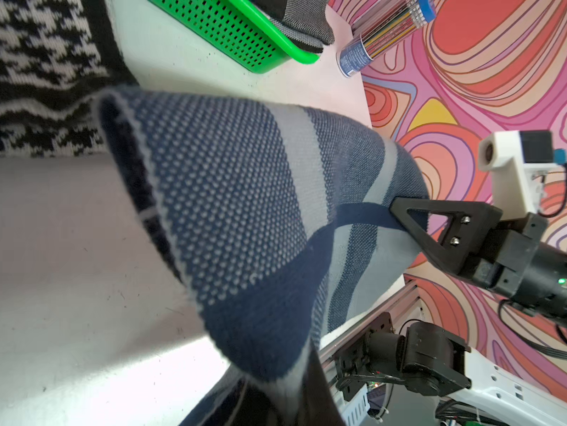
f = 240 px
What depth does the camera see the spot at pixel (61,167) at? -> 20.0 cm
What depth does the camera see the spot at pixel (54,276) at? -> 18.6 cm
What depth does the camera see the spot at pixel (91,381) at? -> 19.1 cm
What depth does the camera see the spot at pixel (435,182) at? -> 62.0 cm
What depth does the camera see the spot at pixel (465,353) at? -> 34.6 cm
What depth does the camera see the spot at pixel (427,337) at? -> 35.2 cm
